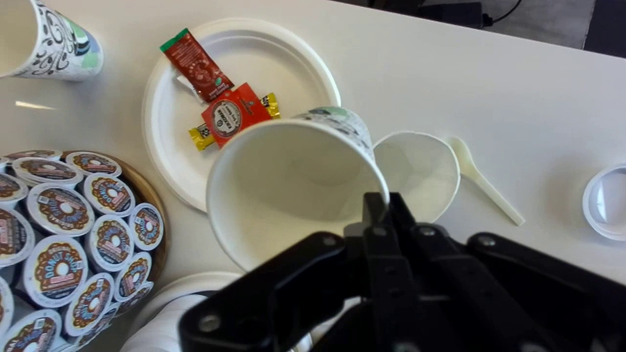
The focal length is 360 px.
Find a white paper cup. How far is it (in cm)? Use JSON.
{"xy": [416, 158], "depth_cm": 36.0}
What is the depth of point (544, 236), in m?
0.436
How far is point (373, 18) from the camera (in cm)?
40.6
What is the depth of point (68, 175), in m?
0.315
